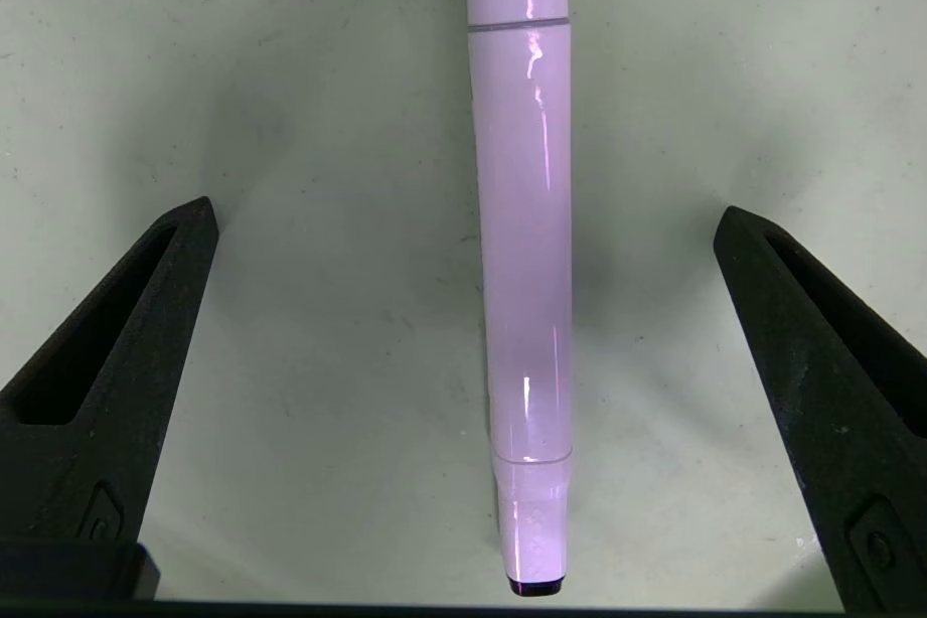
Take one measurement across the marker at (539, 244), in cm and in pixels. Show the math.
True size: about 1.5 cm
Edges: (480, 244), (571, 244)
Size in pixels = 571 - 480 = 91 px
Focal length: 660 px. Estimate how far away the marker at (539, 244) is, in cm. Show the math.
Distance from the camera = focal length * true size / size in pixels = 660 * 1.5 / 91 = 10.9 cm
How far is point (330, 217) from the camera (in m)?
0.110
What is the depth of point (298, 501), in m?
0.133
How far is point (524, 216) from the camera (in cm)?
10.1
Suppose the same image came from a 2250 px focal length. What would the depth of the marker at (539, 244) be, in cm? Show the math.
Distance from the camera = focal length * true size / size in pixels = 2250 * 1.5 / 91 = 37.1 cm
